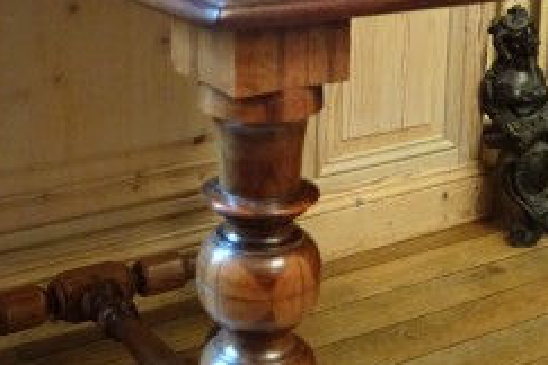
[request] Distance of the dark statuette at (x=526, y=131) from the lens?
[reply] 267 centimetres.
